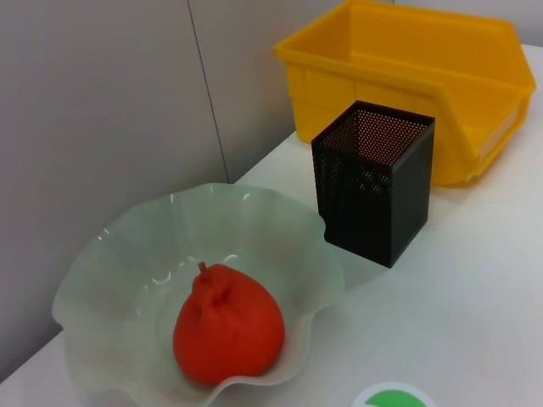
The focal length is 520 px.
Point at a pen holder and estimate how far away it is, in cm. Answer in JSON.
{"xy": [379, 177], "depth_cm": 37.9}
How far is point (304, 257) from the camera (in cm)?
40.9
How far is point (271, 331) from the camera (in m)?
0.352
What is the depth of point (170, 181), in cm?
52.7
